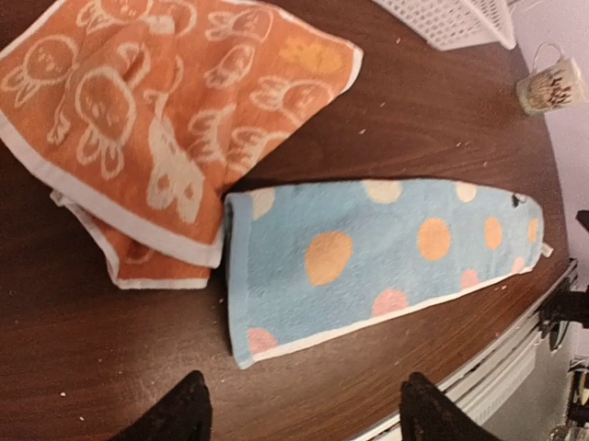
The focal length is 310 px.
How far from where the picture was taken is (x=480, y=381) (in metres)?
0.349

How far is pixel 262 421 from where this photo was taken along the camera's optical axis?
0.711 feet

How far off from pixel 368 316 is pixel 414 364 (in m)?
0.097

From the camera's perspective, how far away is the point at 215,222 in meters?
0.188

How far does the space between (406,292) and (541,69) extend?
2.565ft

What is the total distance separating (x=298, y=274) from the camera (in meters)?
0.233

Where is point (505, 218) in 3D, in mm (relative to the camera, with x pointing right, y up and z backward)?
(286, 16, -373)

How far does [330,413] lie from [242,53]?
0.307 m

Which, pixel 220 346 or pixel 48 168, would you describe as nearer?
pixel 48 168

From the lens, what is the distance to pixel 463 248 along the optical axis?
1.073ft

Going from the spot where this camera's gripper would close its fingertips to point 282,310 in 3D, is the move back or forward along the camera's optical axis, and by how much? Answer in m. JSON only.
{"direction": "forward", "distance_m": 0.134}

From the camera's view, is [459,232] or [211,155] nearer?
[211,155]

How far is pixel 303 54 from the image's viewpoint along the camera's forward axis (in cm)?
25.2

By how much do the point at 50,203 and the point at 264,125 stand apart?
0.544 ft

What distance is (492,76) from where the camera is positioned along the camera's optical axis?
435 millimetres

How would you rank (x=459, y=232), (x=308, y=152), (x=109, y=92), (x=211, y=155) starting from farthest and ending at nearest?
1. (x=459, y=232)
2. (x=308, y=152)
3. (x=211, y=155)
4. (x=109, y=92)

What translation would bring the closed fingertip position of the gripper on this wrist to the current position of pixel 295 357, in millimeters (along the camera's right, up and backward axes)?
(-6, -50, -141)

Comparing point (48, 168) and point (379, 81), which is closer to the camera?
point (48, 168)

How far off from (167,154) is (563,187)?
80.8cm

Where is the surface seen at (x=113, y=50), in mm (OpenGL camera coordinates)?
(-108, 102, -134)

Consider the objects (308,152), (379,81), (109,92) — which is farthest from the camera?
(379,81)

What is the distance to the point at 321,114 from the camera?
26.2cm

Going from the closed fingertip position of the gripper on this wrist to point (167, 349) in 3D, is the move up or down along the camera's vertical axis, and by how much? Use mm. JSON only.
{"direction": "down", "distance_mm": 31}

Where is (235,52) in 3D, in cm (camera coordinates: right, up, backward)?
(-5.0, 13.1, -20.1)

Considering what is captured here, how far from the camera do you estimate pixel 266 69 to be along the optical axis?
0.236m

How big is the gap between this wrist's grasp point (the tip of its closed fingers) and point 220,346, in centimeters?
13.4

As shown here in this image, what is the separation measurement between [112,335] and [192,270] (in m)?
0.078
